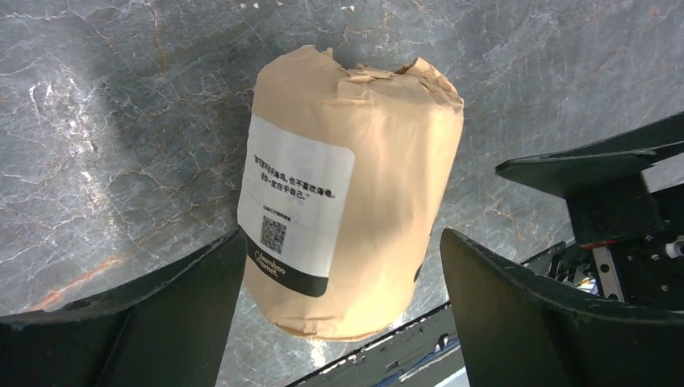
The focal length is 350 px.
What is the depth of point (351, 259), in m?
0.152
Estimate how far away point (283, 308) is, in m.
0.163
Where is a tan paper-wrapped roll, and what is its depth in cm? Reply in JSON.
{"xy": [355, 129], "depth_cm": 13.4}
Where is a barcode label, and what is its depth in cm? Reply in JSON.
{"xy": [274, 230], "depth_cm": 15.2}
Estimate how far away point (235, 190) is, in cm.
22.1
